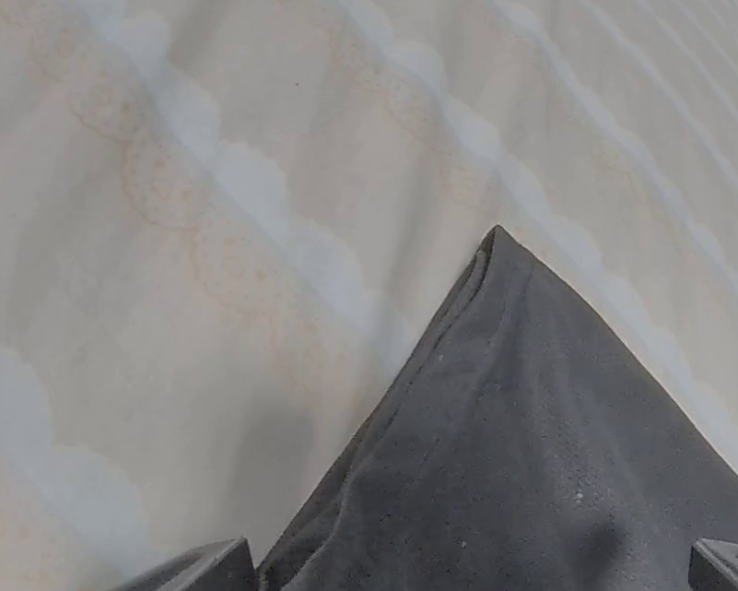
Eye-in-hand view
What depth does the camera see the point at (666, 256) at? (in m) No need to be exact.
0.18 meters.
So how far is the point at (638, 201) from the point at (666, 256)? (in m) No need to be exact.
0.03 meters.
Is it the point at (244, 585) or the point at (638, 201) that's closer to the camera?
The point at (244, 585).
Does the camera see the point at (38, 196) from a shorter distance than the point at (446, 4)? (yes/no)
Yes.
